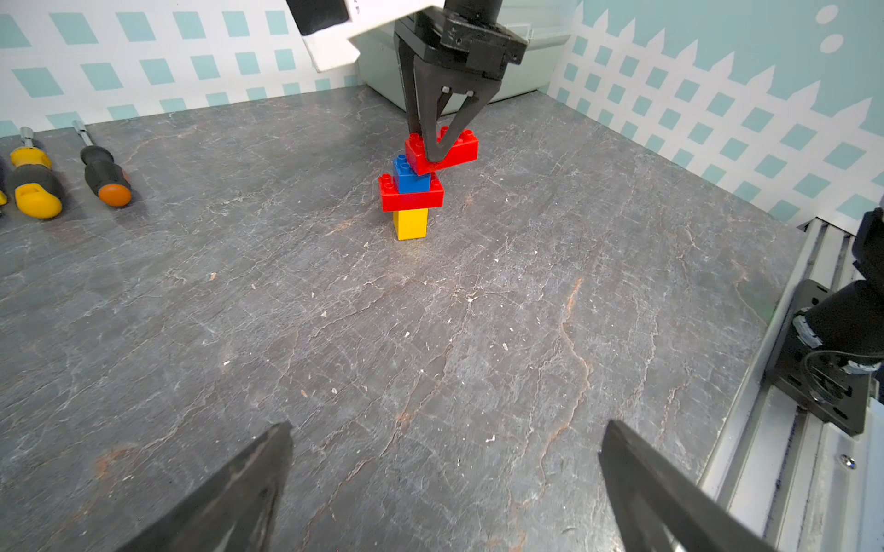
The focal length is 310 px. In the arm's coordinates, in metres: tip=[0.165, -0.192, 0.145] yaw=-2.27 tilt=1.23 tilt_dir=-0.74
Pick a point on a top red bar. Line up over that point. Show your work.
Top red bar: pixel (464, 150)
Going straight down, the gripper lands at: (421, 514)
Error right in the picture ≈ 0.023 m
Error up in the picture ≈ 0.244 m
Picture right, in the arm's axes = (cos(yaw), sin(yaw)) = (cos(-2.27), sin(-2.27)) = (-0.644, -0.765)
Picture up, in the arm's axes = (-sin(yaw), cos(yaw)) = (0.765, -0.644)
Move = error right * picture right + error up * picture up = 0.023 * (-0.644, -0.765) + 0.244 * (0.765, -0.644) = (0.172, -0.175) m
Goal = tip + move = (0.165, -0.192) + (0.172, -0.175) = (0.337, -0.367) m
Length of the move = sqrt(0.172^2 + (-0.175)^2) = 0.245 m
Already lined up (within 0.02 m)? 0.245 >= 0.02, so no
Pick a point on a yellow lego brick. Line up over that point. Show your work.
Yellow lego brick: pixel (410, 221)
Going straight down, the gripper lands at: (421, 514)
Error right in the picture ≈ -0.025 m
Error up in the picture ≈ 0.234 m
Picture right, in the arm's axes = (cos(yaw), sin(yaw)) = (cos(-2.27), sin(-2.27)) = (-0.644, -0.765)
Picture up, in the arm's axes = (-sin(yaw), cos(yaw)) = (0.765, -0.644)
Move = error right * picture right + error up * picture up = -0.025 * (-0.644, -0.765) + 0.234 * (0.765, -0.644) = (0.195, -0.132) m
Goal = tip + move = (0.165, -0.192) + (0.195, -0.132) = (0.360, -0.324) m
Length of the move = sqrt(0.195^2 + (-0.132)^2) = 0.235 m
Already lined up (within 0.02 m)? 0.235 >= 0.02, so no
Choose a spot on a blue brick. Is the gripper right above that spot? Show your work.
Blue brick: pixel (410, 182)
Going straight down, the gripper lands at: (421, 514)
Error right in the picture ≈ -0.026 m
Error up in the picture ≈ 0.234 m
Picture right, in the arm's axes = (cos(yaw), sin(yaw)) = (cos(-2.27), sin(-2.27)) = (-0.644, -0.765)
Picture up, in the arm's axes = (-sin(yaw), cos(yaw)) = (0.765, -0.644)
Move = error right * picture right + error up * picture up = -0.026 * (-0.644, -0.765) + 0.234 * (0.765, -0.644) = (0.196, -0.131) m
Goal = tip + move = (0.165, -0.192) + (0.196, -0.131) = (0.361, -0.323) m
Length of the move = sqrt(0.196^2 + (-0.131)^2) = 0.236 m
Lined up (within 0.02 m)? 0.236 >= 0.02, so no
